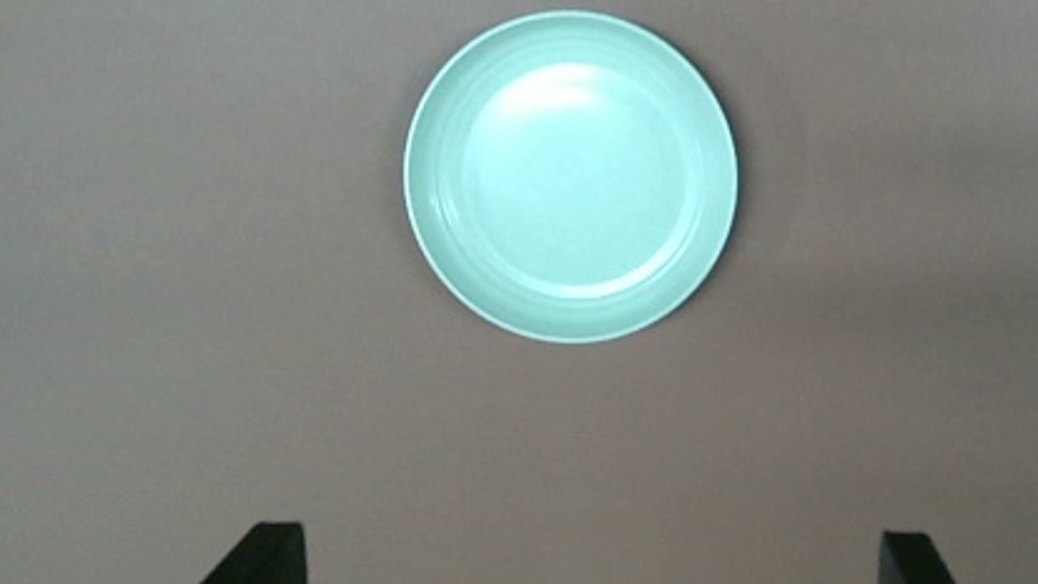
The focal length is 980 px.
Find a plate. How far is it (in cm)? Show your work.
Position in the image: (567, 151)
Edge pixels: (404, 176), (735, 176)
Apparent span = 735 - 404 = 331 px
Real span ~ 19.9 cm
Distance from the camera = focal length * real span / apparent span = 980 * 19.9 / 331 = 58.9 cm
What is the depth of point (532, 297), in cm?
60.9
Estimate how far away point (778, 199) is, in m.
0.604
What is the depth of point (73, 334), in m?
0.633
